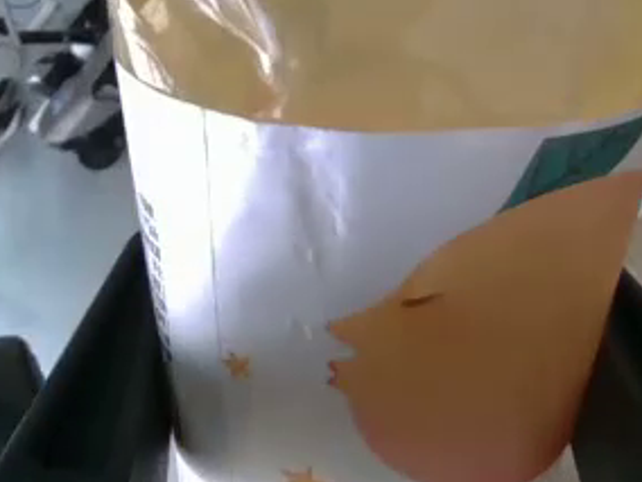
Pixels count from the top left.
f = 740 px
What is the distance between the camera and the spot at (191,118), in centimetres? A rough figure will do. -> roughly 7 cm
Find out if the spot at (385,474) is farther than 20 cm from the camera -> no
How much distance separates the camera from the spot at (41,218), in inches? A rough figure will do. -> roughly 101 in
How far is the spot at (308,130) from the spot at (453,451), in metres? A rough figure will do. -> roughly 0.05 m
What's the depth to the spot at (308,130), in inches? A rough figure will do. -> roughly 3 in
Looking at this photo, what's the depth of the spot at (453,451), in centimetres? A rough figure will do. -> roughly 9 cm
